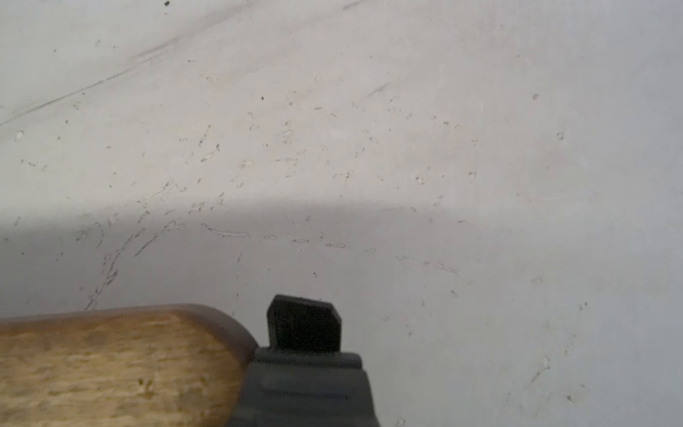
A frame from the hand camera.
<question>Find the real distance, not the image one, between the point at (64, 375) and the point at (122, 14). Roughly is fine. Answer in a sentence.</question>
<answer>Between the point at (64, 375) and the point at (122, 14), the distance is 21 cm.</answer>
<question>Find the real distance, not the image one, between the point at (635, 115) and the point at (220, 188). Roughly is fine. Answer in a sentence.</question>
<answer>Between the point at (635, 115) and the point at (220, 188), the distance is 21 cm.</answer>
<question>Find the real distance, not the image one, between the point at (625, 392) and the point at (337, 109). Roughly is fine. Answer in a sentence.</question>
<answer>Between the point at (625, 392) and the point at (337, 109), the distance is 17 cm.</answer>
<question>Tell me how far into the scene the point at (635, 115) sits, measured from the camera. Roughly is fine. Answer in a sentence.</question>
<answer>The distance between the lens and the point at (635, 115) is 23 cm.</answer>
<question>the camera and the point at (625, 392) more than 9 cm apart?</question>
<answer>yes</answer>
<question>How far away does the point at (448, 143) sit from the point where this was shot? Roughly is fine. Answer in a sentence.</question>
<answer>The depth of the point at (448, 143) is 22 cm.</answer>
